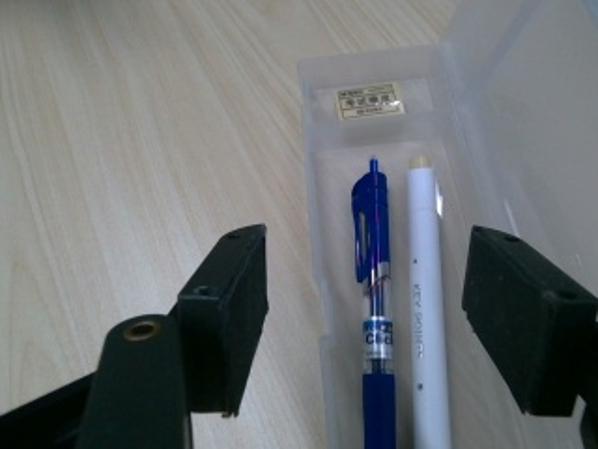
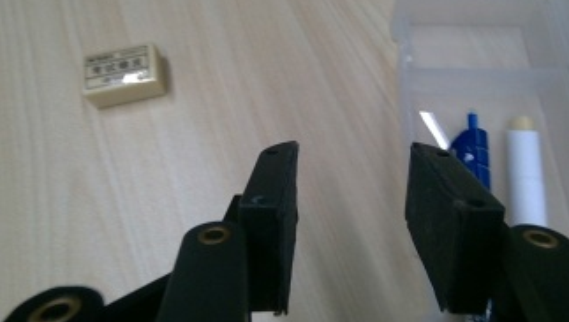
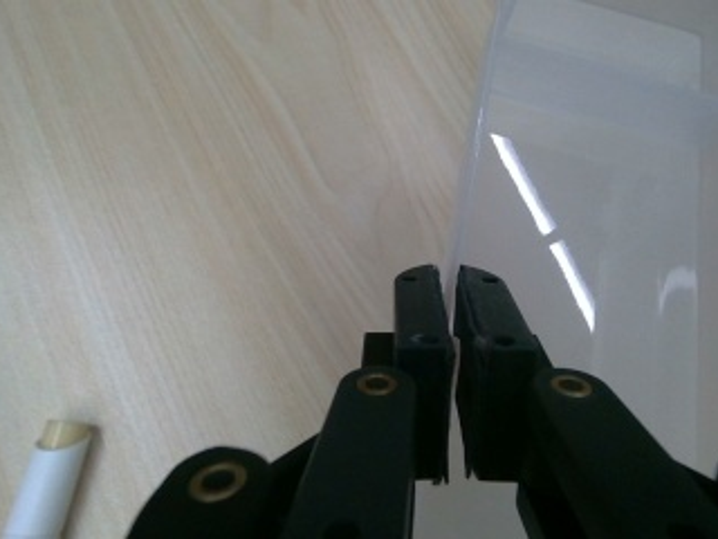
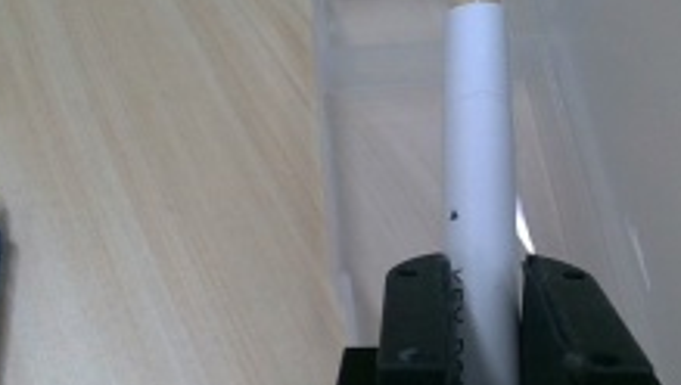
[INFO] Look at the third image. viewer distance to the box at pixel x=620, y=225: 0.203 meters
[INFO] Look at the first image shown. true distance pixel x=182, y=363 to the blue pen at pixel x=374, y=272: 0.111 meters
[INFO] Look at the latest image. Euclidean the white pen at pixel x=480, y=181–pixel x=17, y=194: 0.158 meters
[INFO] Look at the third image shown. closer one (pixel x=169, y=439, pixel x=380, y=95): Pixel x=169, y=439
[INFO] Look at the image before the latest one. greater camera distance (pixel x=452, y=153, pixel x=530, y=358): Pixel x=452, y=153
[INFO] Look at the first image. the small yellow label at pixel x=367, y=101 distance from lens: 0.211 meters
